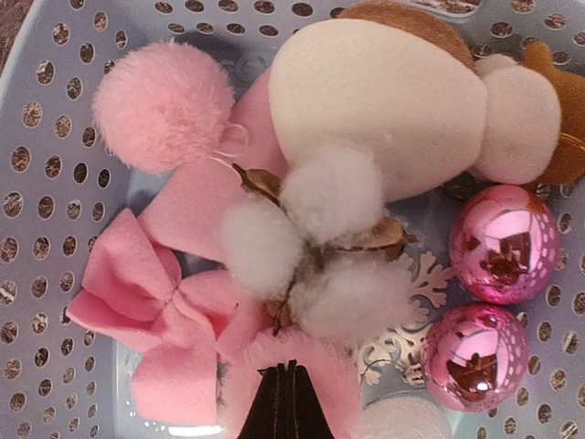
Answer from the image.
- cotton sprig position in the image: (315,248)
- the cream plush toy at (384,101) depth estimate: 9.0 cm.
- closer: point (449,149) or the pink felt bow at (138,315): Point (449,149).
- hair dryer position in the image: Not in the image.
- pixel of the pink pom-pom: (164,105)
